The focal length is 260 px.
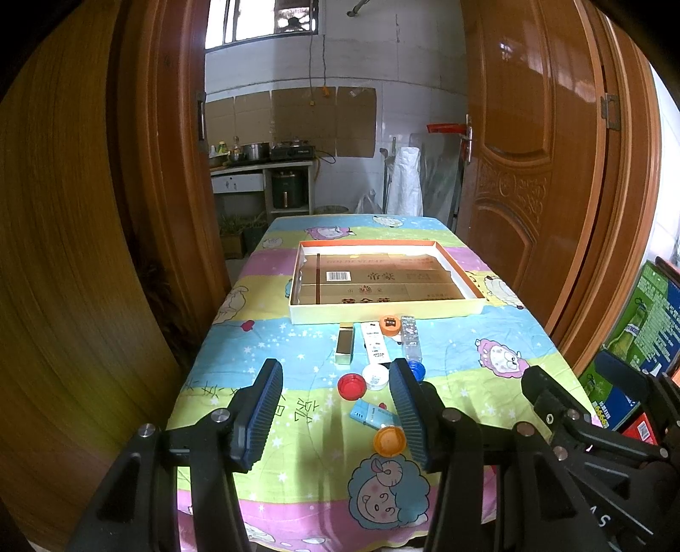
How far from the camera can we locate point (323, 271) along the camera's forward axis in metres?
0.468

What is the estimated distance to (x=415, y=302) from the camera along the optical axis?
1.160 feet

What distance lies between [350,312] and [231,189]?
1.736m

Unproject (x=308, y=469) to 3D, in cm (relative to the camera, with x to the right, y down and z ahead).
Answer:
(-2.5, 15.6, 19.7)

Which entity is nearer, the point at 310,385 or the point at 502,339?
the point at 310,385

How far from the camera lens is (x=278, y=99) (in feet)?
5.672

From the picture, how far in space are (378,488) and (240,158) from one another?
2.005 meters

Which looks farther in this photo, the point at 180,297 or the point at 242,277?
the point at 242,277

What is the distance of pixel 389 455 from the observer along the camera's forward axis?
0.203 m

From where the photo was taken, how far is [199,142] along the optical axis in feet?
0.971

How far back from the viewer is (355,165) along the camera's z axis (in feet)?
6.809

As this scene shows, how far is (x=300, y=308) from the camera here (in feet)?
1.143

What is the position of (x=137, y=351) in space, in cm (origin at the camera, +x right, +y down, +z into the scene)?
(-21.3, 5.9, 21.5)

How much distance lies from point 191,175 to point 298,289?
246 millimetres

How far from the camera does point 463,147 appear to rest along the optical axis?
103.9cm

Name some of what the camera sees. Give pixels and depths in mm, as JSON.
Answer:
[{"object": "bench", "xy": [488, 336], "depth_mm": 337}, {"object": "tray", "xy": [384, 312], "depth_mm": 360}]

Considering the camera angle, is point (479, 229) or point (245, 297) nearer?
point (245, 297)

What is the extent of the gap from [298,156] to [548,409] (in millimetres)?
1846
